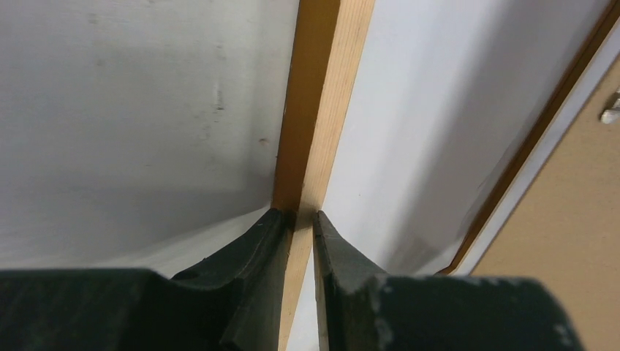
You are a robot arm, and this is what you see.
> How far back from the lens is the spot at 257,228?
11.4 centimetres.
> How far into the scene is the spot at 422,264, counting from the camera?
37.3 centimetres.
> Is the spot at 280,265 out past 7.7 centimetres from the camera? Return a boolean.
True
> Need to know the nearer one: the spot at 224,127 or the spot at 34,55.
The spot at 34,55.
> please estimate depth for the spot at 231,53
10.3 centimetres.
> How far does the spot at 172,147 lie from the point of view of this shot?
10.8 centimetres.
